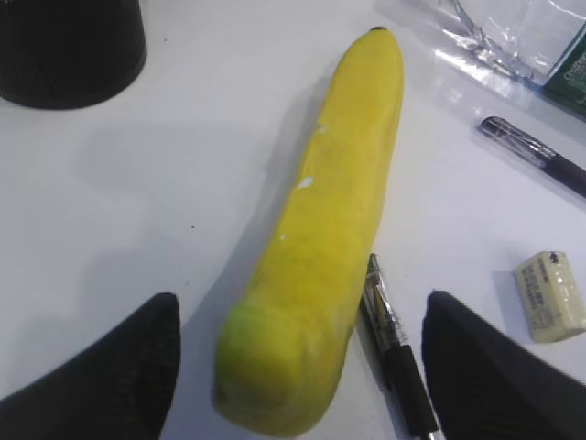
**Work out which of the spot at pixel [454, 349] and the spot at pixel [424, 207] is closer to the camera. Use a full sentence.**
Out of the spot at pixel [454, 349] and the spot at pixel [424, 207], closest to the camera is the spot at pixel [454, 349].

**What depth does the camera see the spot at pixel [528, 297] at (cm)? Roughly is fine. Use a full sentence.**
Relative to the camera, the spot at pixel [528, 297] sits at a depth of 19 cm.

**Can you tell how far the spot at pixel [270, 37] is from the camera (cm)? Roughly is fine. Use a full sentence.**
Measured from the camera, the spot at pixel [270, 37] is 26 cm away.

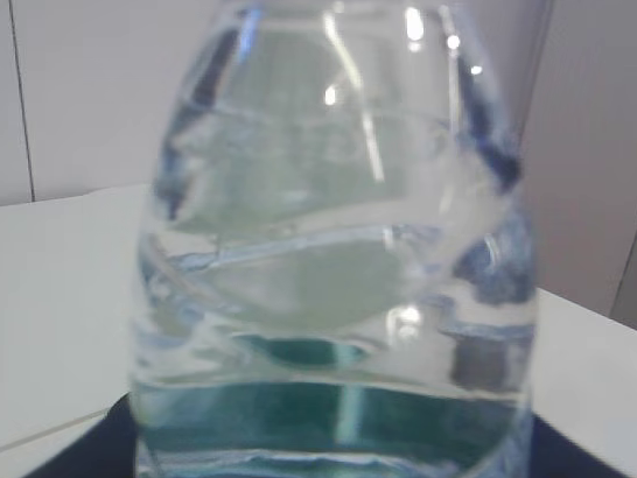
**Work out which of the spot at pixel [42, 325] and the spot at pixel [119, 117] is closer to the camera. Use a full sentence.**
Out of the spot at pixel [42, 325] and the spot at pixel [119, 117], closest to the camera is the spot at pixel [42, 325].

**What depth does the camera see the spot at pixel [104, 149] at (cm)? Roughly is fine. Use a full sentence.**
Relative to the camera, the spot at pixel [104, 149] sits at a depth of 101 cm.

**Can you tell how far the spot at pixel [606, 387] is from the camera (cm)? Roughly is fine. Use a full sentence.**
Measured from the camera, the spot at pixel [606, 387] is 64 cm away.

